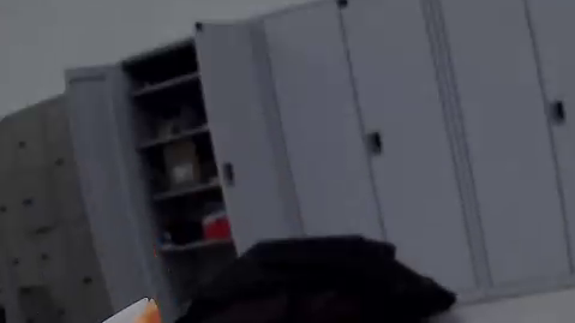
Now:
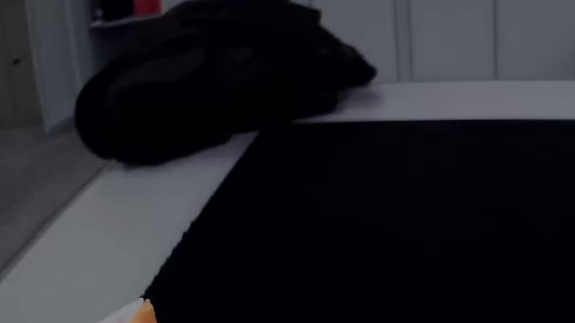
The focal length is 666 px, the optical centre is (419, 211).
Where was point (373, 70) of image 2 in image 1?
[453, 296]
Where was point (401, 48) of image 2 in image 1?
[476, 259]
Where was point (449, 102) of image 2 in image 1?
[527, 321]
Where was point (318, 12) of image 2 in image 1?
[393, 248]
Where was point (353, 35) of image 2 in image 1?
[427, 251]
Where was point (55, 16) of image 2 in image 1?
[123, 239]
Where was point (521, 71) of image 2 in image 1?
out of view
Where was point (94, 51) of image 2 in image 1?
[167, 275]
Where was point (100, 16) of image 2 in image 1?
[169, 239]
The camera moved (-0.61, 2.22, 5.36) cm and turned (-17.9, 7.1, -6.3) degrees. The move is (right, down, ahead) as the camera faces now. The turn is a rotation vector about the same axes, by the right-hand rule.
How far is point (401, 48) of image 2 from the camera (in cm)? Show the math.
Match in image 1: (476, 259)
Lens distortion: small
With the camera's turn undone = (476, 259) rotated by (17.9, -7.1, 6.3) degrees = (399, 50)
Shift in x = 399 − 401 = -2 px, too small to triangulate
Estimated depth ≈ 351.8 cm
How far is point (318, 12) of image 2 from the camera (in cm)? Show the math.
Match in image 1: (393, 248)
Lens distortion: too large to triangulate
Estimated depth ≈ 102.1 cm
